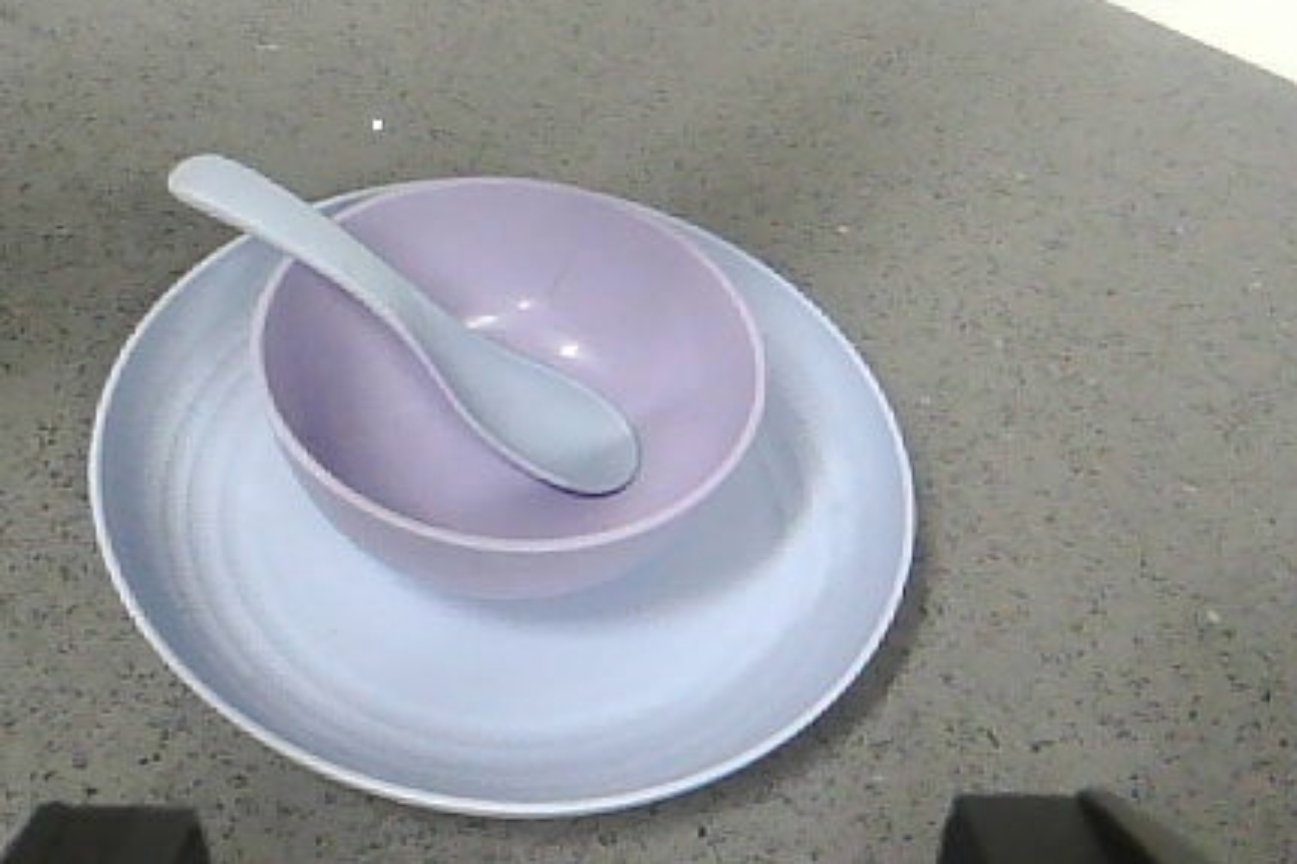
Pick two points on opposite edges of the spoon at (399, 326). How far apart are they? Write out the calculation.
True span ≈ 14.9 cm
Edge pixels: (170, 176), (630, 478)
Span in the image = √((630 − 170)² + (478 − 176)²) = 550 px
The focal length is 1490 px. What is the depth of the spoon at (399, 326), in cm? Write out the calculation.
Depth = focal length × true span / span in the image = 1490 × 14.9 / 550 = 40.4 cm
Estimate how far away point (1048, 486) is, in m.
0.466
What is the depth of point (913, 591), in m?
0.432
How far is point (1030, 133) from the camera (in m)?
0.591
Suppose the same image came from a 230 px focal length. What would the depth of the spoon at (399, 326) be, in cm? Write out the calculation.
Depth = focal length × true span / span in the image = 230 × 14.9 / 550 = 6.2 cm
